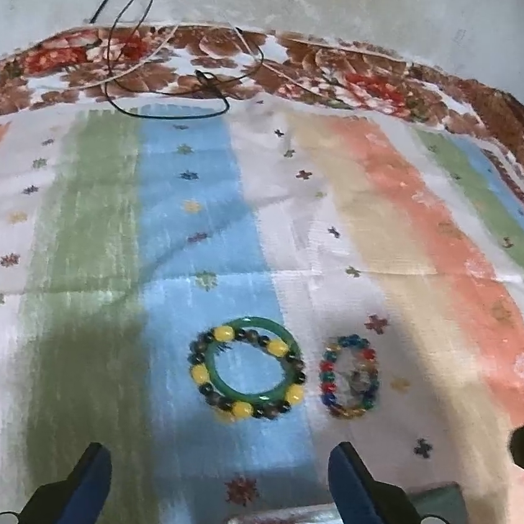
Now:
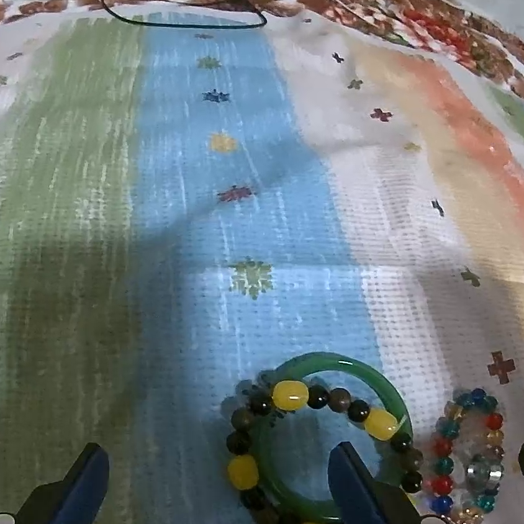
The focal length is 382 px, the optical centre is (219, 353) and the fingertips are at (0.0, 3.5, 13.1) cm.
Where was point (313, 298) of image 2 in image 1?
[241, 290]
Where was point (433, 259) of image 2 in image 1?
[325, 264]
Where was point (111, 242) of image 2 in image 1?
[127, 267]
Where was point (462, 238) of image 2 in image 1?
[354, 249]
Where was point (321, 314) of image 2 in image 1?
[246, 298]
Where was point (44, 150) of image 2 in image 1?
[81, 213]
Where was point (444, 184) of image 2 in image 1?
[345, 216]
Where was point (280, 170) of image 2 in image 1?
[226, 220]
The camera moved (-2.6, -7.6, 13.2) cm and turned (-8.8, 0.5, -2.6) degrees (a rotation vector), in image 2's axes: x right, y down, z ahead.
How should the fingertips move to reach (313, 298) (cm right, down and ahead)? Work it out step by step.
In image 1: (241, 290)
Lens distortion: small
With the camera's turn undone = (241, 290) rotated by (8.8, -0.5, 2.6) degrees = (243, 229)
Parallax in x = 243 − 313 = -70 px
Pixels from centre = 243 − 219 = 24 px
Depth = (focal length × move right − pixels from centre × move ahead) / parallax = (382 × (-2.6) − 24 × 13.2) / (-70) = (-993.2 − 316.8) / (-70) = -1310 / (-70) = 18.7 cm
Right of the camera = (x − centre x) × depth / focal length = (313 − 219) × 18.7 / 382 = 4.6 cm
Down from the camera = (y − centre y) × depth / focal length = (298 − 353) × 18.7 / 382 = -2.7 cm
Offset = (right, down, depth) − fingertips = (4.6, -2.7, 18.7) − (0.0, 3.5, 13.1) = (4.6, -6.2, 5.6) cm
Is that point where the fingertips would close? no
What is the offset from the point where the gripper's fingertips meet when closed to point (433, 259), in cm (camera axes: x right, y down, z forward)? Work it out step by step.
In image 1: (325, 264)
Lens distortion: too large to triangulate
Estimated depth ≈ 19.9 cm
Right of the camera ≈ 12.9 cm
Down from the camera ≈ -5.6 cm
Offset = (right, down, depth) − fingertips = (12.9, -5.6, 19.9) − (0.0, 3.5, 13.1) = (12.9, -9.1, 6.8) cm
Is that point where the fingertips would close? no
